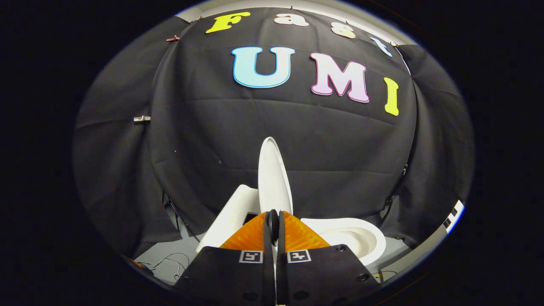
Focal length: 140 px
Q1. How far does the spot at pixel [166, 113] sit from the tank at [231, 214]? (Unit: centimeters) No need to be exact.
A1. 77 cm.

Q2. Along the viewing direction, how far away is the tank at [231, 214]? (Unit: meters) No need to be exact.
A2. 0.34 m.

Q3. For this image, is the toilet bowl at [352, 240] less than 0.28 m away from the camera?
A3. No.

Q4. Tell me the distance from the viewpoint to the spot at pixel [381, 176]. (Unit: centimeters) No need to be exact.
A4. 79 cm.

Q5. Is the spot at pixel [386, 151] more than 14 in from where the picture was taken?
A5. Yes.

